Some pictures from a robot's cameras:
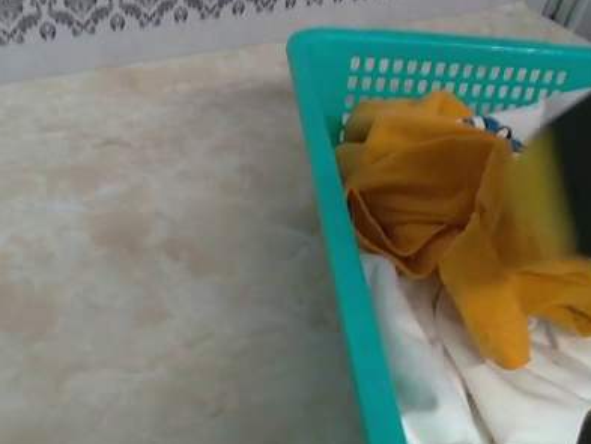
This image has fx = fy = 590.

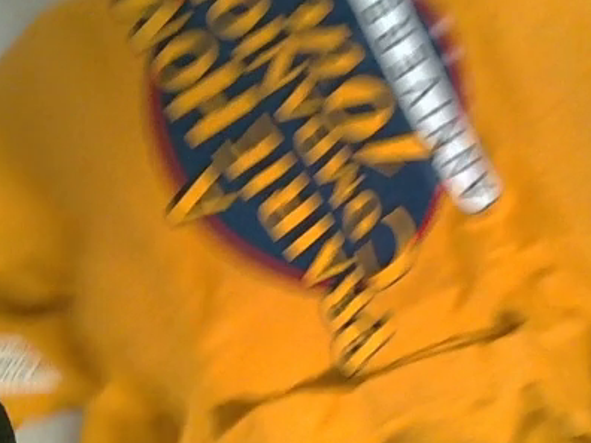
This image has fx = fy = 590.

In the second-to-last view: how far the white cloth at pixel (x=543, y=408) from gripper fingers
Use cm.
21.6 cm
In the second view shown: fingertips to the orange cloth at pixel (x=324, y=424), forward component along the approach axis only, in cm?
11.4 cm
